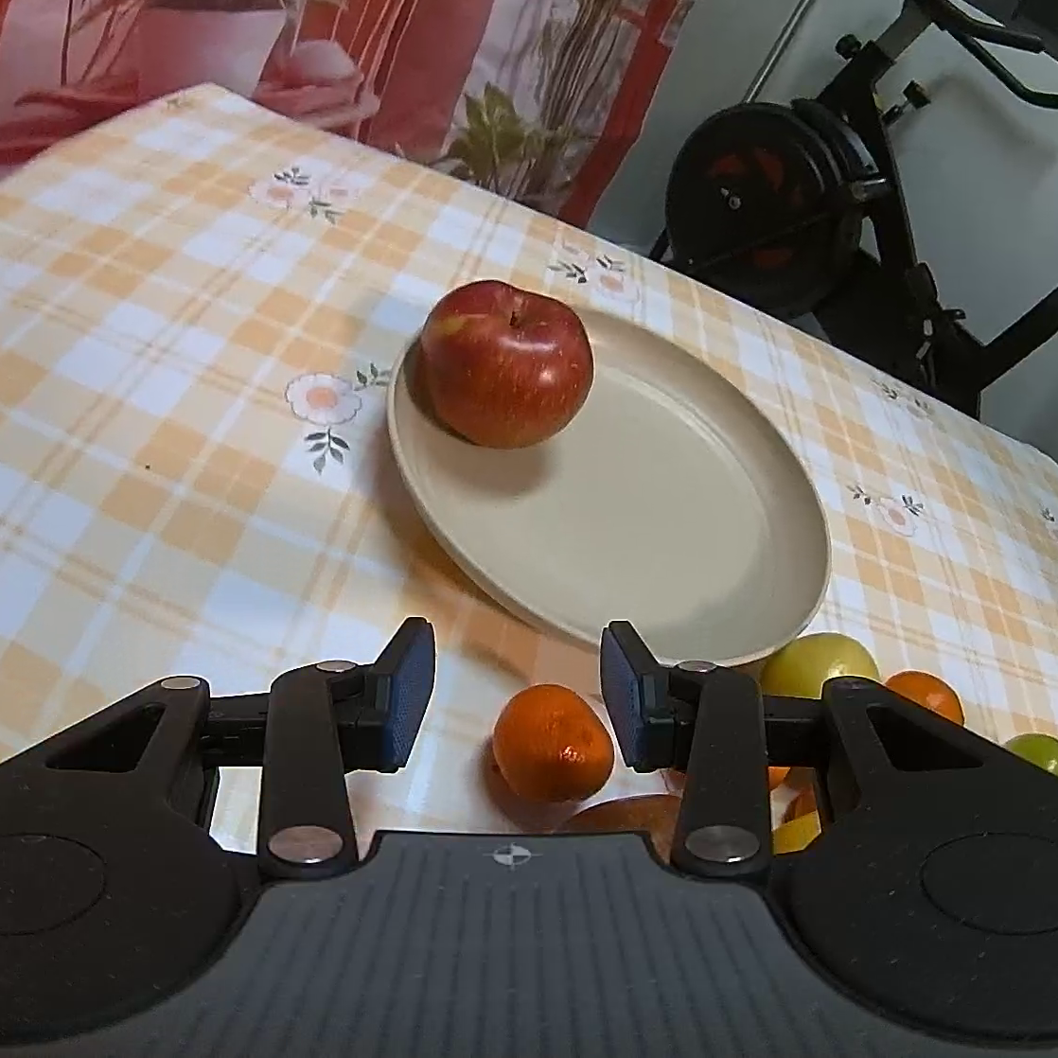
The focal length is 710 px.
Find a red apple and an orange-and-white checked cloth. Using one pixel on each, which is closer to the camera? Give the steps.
Red apple: at (504, 368), depth ≈ 24.4 cm
Orange-and-white checked cloth: at (83, 453), depth ≈ 21.7 cm
Comparison: 21.7 < 24.4
Closer to the camera: orange-and-white checked cloth
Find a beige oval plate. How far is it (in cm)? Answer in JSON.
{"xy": [667, 513], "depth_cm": 29.6}
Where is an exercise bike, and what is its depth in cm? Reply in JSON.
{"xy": [772, 192], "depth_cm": 127.5}
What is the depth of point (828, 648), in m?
0.222
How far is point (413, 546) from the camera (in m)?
0.244
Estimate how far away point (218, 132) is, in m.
0.418
